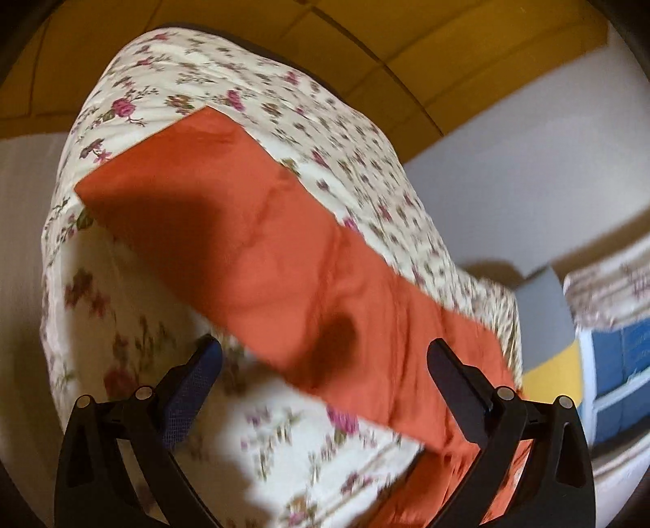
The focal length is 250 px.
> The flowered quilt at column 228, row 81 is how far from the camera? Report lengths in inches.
About 8 in.
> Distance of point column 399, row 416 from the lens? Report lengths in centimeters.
15 cm, roughly.
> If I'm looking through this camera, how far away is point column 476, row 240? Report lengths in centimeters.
Roughly 125 cm from the viewpoint.
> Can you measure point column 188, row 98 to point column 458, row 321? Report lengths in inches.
About 14 in, straight-line.
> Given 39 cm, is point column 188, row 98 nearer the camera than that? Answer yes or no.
yes
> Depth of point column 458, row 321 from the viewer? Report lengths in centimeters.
It's 26 cm away.
